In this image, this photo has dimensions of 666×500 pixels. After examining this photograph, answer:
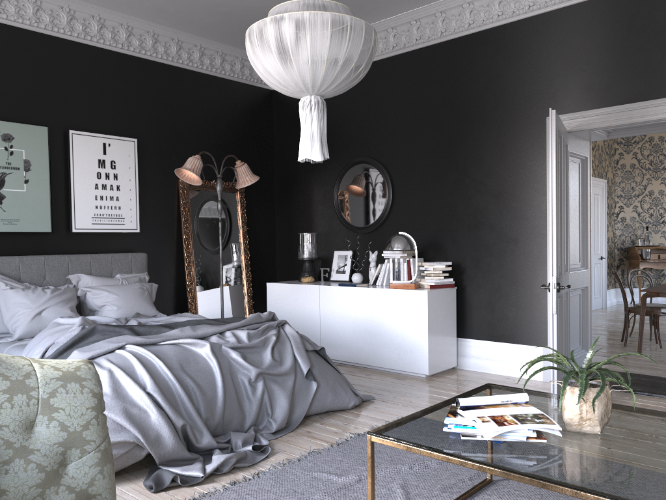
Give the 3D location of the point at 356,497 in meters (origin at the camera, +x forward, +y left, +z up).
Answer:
(3.08, -0.12, -1.26)

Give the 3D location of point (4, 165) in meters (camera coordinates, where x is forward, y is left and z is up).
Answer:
(5.49, 3.13, 0.91)

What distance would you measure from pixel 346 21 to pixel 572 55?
3139mm

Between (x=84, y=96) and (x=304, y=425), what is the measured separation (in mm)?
4223

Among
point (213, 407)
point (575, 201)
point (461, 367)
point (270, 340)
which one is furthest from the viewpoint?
point (461, 367)

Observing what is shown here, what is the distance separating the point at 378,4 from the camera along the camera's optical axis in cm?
615

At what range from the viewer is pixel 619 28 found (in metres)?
5.05

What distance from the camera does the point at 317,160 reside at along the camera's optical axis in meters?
3.39

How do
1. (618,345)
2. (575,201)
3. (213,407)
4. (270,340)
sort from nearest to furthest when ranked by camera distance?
(213,407) < (270,340) < (575,201) < (618,345)

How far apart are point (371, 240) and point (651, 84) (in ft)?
10.8

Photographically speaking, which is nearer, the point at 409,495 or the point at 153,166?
the point at 409,495

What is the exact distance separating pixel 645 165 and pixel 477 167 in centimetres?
779

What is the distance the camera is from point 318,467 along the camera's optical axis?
3513 millimetres

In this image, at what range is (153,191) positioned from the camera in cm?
671

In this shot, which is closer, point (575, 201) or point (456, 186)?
point (575, 201)

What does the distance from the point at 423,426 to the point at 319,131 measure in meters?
1.79

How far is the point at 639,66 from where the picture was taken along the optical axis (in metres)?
4.95

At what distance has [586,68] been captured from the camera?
17.2 feet

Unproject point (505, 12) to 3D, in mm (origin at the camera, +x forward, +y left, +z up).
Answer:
(5690, -1704, 2453)

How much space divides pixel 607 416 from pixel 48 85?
582 cm

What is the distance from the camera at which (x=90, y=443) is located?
1978 mm

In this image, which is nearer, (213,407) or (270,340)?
(213,407)

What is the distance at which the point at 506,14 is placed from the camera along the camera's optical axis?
570cm
